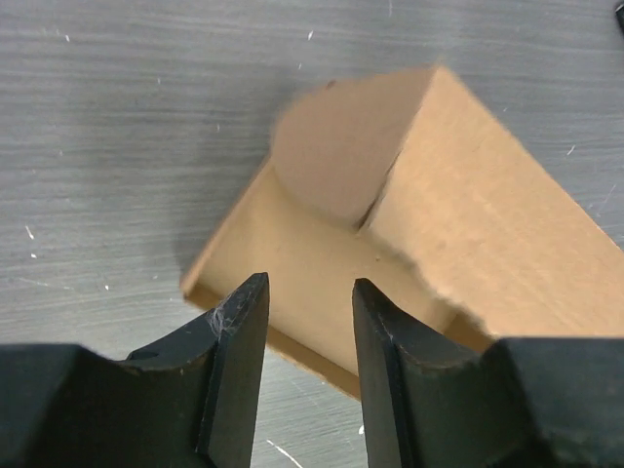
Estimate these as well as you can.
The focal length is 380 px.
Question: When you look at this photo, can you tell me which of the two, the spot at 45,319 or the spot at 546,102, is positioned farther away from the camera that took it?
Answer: the spot at 546,102

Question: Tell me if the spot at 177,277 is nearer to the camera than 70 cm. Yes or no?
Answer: yes

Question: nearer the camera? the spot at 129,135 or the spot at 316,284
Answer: the spot at 129,135

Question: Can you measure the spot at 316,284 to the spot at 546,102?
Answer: 31.6 cm

